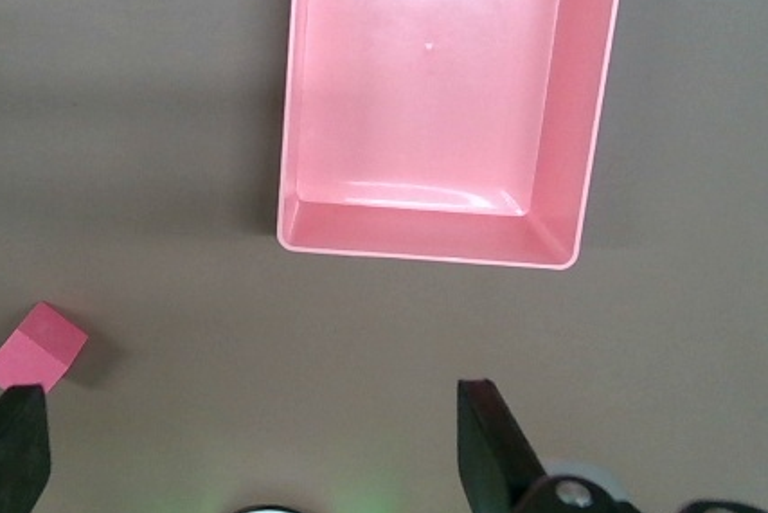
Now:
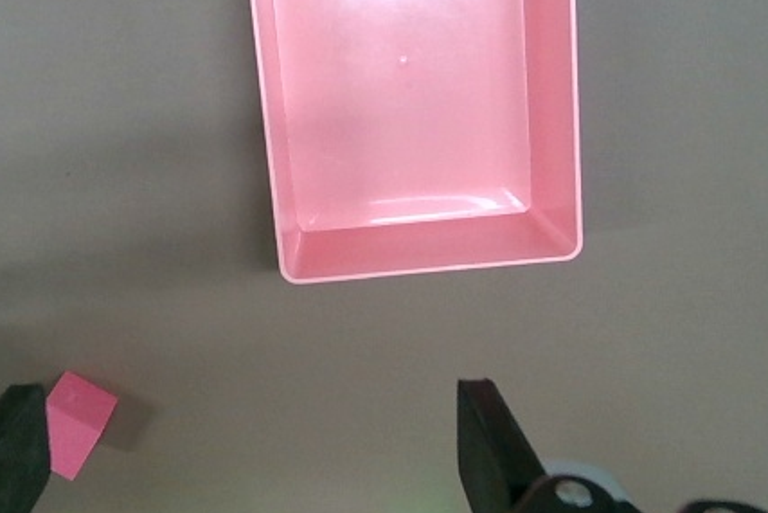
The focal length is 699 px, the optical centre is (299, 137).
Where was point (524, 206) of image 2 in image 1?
[521, 210]
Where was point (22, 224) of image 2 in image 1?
[19, 147]
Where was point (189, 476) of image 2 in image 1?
[146, 422]
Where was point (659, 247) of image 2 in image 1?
[643, 271]
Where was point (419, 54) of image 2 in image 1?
[447, 44]
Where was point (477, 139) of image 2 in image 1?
[488, 137]
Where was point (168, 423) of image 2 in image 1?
[133, 368]
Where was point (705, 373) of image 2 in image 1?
[664, 398]
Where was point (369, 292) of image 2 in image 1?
[355, 270]
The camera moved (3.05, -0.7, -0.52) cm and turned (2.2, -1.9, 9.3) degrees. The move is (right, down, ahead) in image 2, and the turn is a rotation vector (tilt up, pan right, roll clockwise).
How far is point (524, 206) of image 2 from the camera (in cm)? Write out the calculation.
Match in image 1: (521, 210)
Lens distortion: small
Without the rotation = (521, 210) rotated by (-2.2, 1.9, -9.3) degrees = (559, 199)
Disparity in x = 559 - 524 = 35 px
Pixels from centre = 559 - 299 = 260 px
Depth = (focal length * move right - pixels from centre * move ahead) / disparity = (699 * 3.05 - 260 * (-0.52)) / 35 = (2131.95 - (-135.2)) / 35 = 2267.15 / 35 = 64.8 cm
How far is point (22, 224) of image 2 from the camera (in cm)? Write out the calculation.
Match in image 1: (19, 147)
Lens distortion: small
Without the rotation = (19, 147) rotated by (-2.2, 1.9, -9.3) degrees = (52, 216)
Disparity in x = 52 - 22 = 30 px
Pixels from centre = 52 - 299 = -247 px
Depth = (focal length * move right - pixels from centre * move ahead) / disparity = (699 * 3.05 - (-247) * (-0.52)) / 30 = (2131.95 - 128.44) / 30 = 2003.51 / 30 = 66.8 cm
